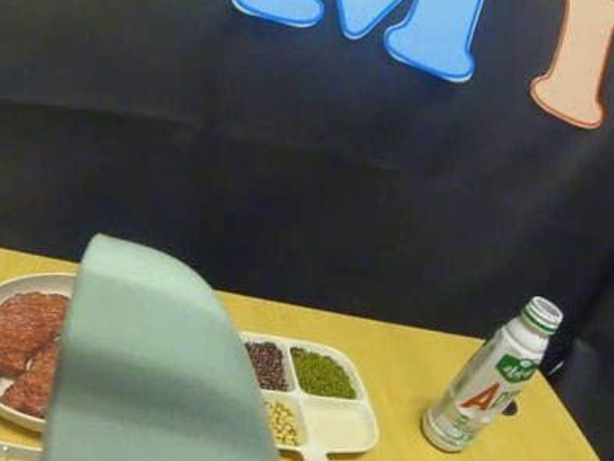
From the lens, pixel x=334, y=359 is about 52.2 cm away.
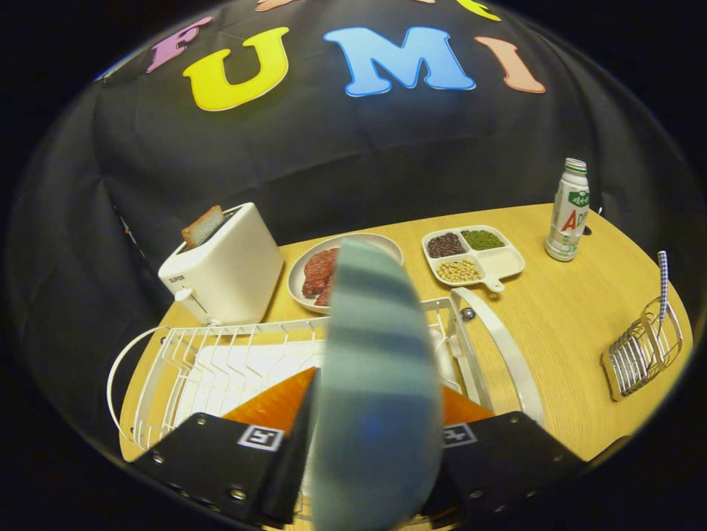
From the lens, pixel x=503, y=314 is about 26.6 cm away.
